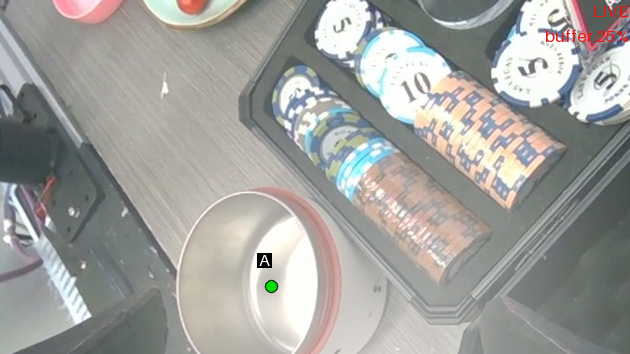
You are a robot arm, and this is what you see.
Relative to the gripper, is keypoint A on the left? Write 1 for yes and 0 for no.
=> 1
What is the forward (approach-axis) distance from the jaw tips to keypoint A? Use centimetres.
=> 14.7 centimetres
